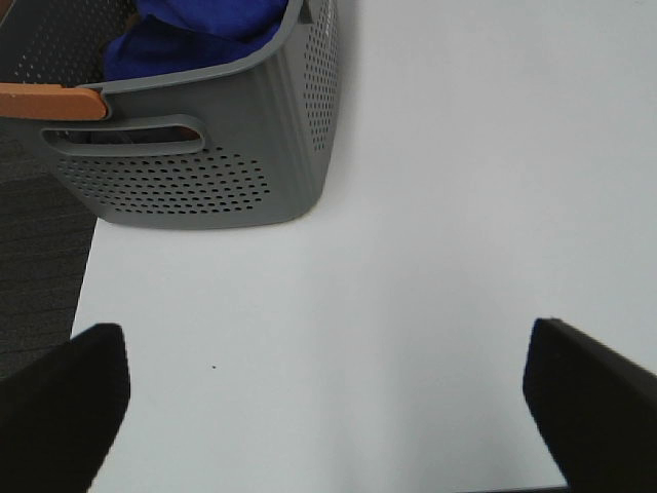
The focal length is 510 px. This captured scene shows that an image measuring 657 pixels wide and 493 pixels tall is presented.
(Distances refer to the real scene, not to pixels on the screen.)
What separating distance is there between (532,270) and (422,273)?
87 millimetres

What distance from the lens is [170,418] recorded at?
387 millimetres

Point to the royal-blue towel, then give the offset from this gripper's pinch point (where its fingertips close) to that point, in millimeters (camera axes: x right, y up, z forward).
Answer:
(190, 31), offset (-127, 211, 354)

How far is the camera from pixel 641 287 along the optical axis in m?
0.392

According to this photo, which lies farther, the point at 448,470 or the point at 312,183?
the point at 312,183

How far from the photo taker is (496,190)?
458mm

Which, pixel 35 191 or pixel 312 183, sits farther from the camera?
pixel 35 191

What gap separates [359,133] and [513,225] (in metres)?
0.178

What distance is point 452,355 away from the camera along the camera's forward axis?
1.258 feet

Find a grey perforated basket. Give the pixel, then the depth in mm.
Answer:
[226, 164], 389 mm

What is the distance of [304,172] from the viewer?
42.7 centimetres

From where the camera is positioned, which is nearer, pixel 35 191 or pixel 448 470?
pixel 448 470

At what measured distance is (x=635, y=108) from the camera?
0.488 m

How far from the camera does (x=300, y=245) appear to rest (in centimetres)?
45.5

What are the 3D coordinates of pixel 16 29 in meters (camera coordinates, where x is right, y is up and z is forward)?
(-0.262, 0.165, 0.433)

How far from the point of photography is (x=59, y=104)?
0.321 m

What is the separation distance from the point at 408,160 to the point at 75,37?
0.353m

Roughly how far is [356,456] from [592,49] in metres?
0.469

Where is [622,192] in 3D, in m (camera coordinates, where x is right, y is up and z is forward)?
(0.255, 0.027, 0.440)
